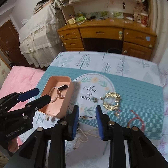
**How far from the camera would you say pixel (23, 118) is?
A) 0.194 m
B) 0.318 m
C) 0.072 m
D) 0.119 m**
C

**Camera distance of the smartwatch at (62, 89)?
A) 0.202 m
B) 0.351 m**
B

**Which has the lower depth value, the gold ornament at (111, 101) or pixel (101, 41)?
A) the gold ornament at (111, 101)
B) pixel (101, 41)**
A

**What's the difference between how far pixel (54, 57) is and how far pixel (88, 122) is from the camera?
A) 0.668 m
B) 0.991 m**
B

**Which is at a greater distance from the camera, pixel (112, 26) or pixel (57, 117)?
A) pixel (112, 26)
B) pixel (57, 117)**
A

**Straight-line distance, the smartwatch at (62, 89) to pixel (54, 57)?
A) 1.090 m
B) 0.575 m**
A

